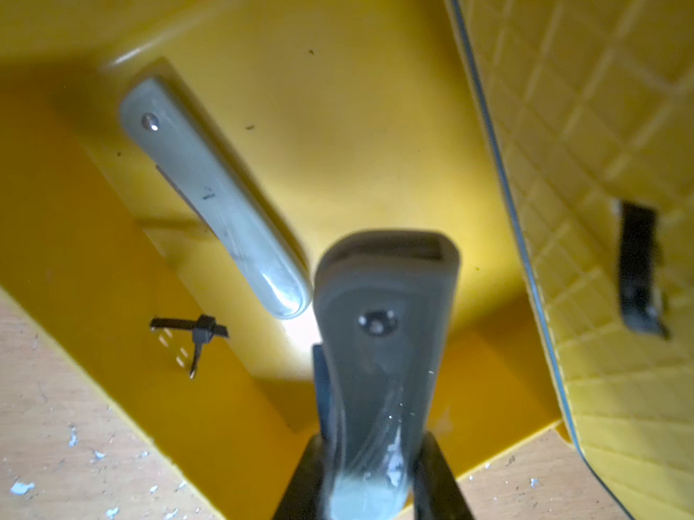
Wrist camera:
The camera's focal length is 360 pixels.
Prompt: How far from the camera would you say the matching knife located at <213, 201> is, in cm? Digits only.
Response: 14.3

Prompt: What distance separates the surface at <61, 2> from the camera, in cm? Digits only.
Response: 8.6

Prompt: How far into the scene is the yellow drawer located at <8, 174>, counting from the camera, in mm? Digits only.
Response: 99

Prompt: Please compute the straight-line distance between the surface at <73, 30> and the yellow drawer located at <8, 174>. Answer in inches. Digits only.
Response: 1.6

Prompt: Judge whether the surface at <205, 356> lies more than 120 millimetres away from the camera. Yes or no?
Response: yes

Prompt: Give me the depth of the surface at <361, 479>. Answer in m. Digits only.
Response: 0.082

